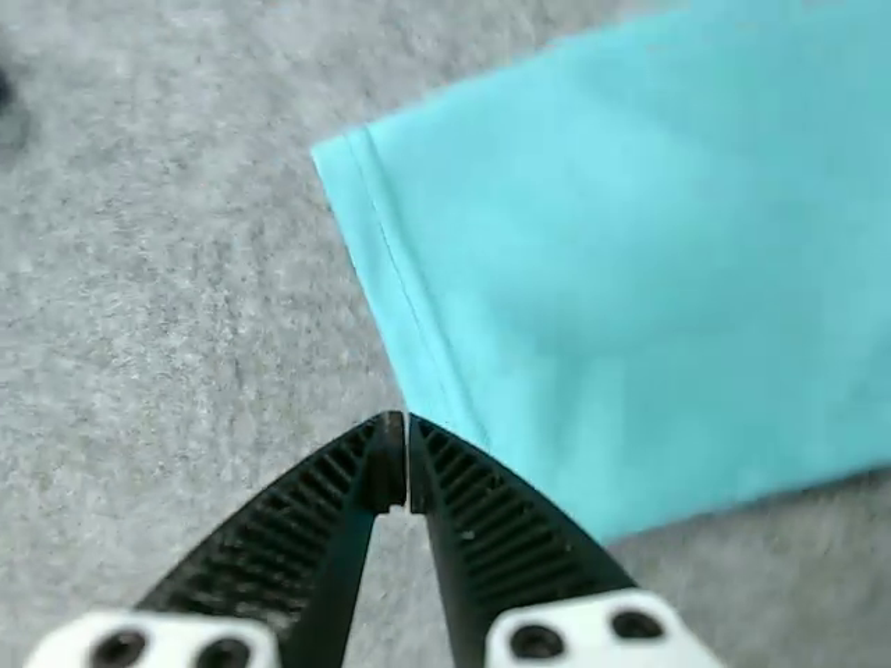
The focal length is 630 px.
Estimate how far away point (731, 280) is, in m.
0.19
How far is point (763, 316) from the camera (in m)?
0.19
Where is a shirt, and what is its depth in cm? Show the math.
Pixel: (627, 277)
Edge pixels: (589, 33), (718, 508)
Apparent size = √((718 − 589)² + (508 − 33)²) = 492 px
True size ≈ 15.2 cm
Distance from the camera = focal length × true size / apparent size = 630 × 15.2 / 492 = 19.5 cm
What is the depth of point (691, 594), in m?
0.19
